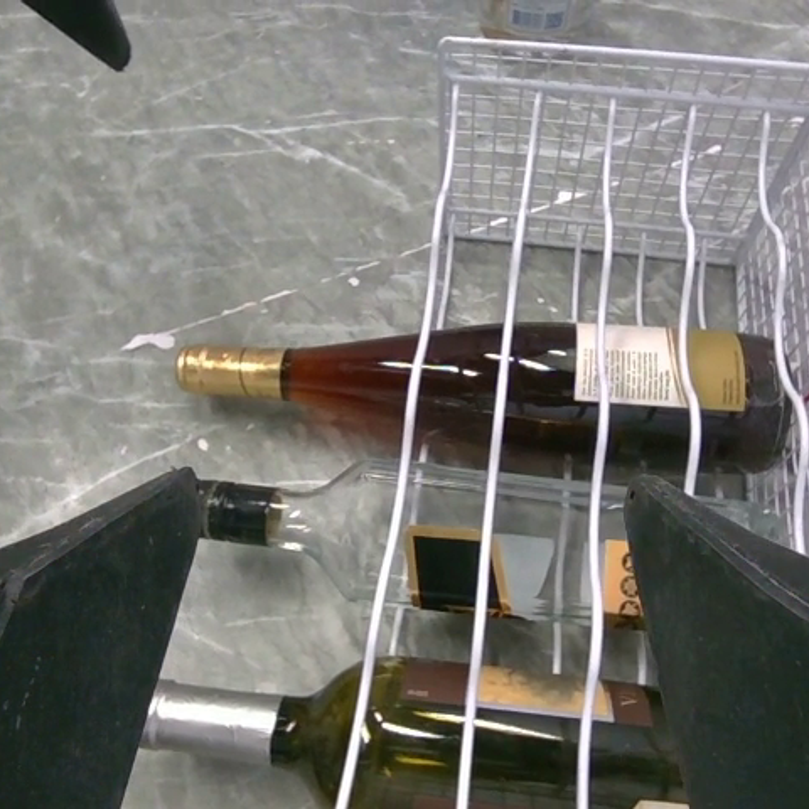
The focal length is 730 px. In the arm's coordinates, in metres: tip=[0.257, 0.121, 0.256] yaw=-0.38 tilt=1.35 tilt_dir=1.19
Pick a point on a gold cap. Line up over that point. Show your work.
Gold cap: at (216, 369)
Going straight down, the gripper lands at: (427, 648)
Offset right in the image: about -0.118 m
Offset up in the image: about 0.151 m
Image right, in the arm's axes = (cos(yaw), sin(yaw)) = (cos(-0.38), sin(-0.38)) = (0.929, -0.371)
Image up, in the arm's axes = (-sin(yaw), cos(yaw)) = (0.371, 0.929)
Move = offset right * image right + offset up * image up = -0.118 * (0.929, -0.371) + 0.151 * (0.371, 0.929) = (-0.054, 0.184) m
Goal = tip + move = (0.257, 0.121) + (-0.054, 0.184) = (0.203, 0.305) m
Distance to move = sqrt((-0.054)^2 + 0.184^2) = 0.192 m
Lined up already (within 0.02 m)? 0.192 >= 0.02, so no
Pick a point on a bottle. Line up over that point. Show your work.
Bottle: at (287, 732)
Going straight down, the gripper lands at: (427, 648)
Offset right in the image: about -0.058 m
Offset up in the image: about -0.034 m
Image right, in the arm's axes = (cos(yaw), sin(yaw)) = (cos(-0.38), sin(-0.38)) = (0.929, -0.371)
Image up, in the arm's axes = (-sin(yaw), cos(yaw)) = (0.371, 0.929)
Move = offset right * image right + offset up * image up = -0.058 * (0.929, -0.371) + (-0.034) * (0.371, 0.929) = (-0.066, -0.010) m
Goal = tip + move = (0.257, 0.121) + (-0.066, -0.010) = (0.191, 0.111) m
Distance to move = sqrt((-0.066)^2 + (-0.010)^2) = 0.067 m
Lined up already (within 0.02 m)? 0.067 >= 0.02, so no
